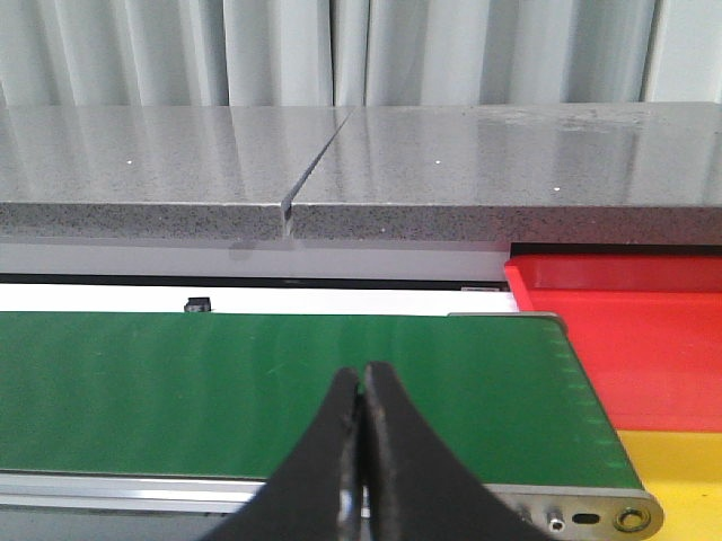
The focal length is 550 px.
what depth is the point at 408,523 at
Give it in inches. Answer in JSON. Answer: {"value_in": 2.4}
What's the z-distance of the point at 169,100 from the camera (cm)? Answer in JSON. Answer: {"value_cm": 121.5}
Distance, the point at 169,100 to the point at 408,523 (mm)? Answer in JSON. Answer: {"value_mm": 1280}
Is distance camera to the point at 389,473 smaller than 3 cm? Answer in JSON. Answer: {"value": false}
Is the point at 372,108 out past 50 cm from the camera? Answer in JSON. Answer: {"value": true}
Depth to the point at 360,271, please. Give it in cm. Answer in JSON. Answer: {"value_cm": 57.6}
